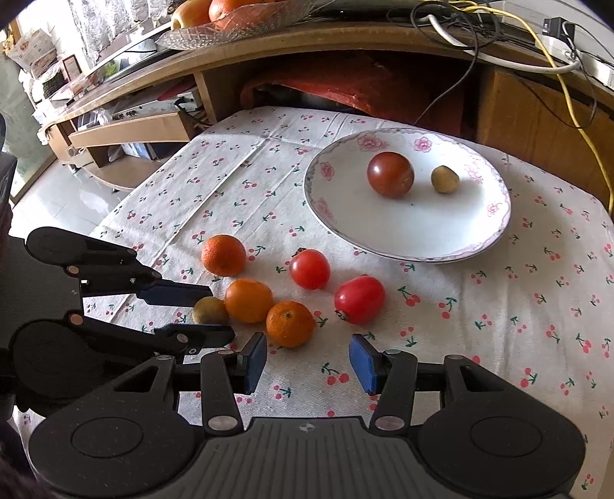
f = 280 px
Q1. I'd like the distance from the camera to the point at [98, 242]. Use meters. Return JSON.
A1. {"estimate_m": 0.158}

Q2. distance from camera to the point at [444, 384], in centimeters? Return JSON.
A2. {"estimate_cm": 7.9}

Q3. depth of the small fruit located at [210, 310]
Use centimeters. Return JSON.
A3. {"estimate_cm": 18.9}

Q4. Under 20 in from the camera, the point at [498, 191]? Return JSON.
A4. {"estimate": true}

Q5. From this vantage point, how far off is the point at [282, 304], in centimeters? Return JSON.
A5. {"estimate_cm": 18.4}

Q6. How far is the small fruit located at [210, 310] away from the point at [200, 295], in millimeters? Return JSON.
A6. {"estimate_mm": 18}

